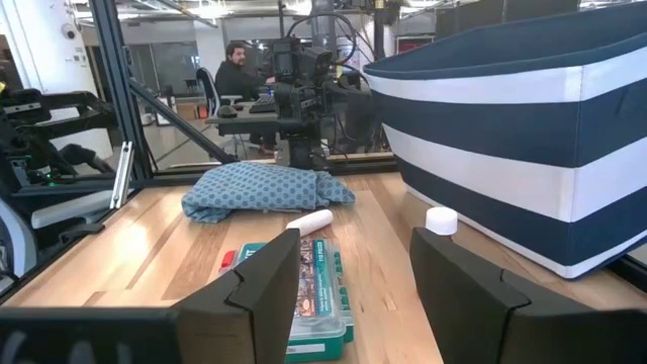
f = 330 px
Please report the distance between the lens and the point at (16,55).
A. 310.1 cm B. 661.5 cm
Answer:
A.
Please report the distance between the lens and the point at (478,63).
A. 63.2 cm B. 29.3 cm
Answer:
A.
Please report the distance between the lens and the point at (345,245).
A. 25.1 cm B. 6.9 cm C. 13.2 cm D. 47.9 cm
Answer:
D.
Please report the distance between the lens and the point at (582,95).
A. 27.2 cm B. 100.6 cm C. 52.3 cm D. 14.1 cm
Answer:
A.
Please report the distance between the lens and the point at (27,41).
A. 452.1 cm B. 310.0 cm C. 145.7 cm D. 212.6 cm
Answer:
B.
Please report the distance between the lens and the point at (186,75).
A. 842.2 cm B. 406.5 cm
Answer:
B.
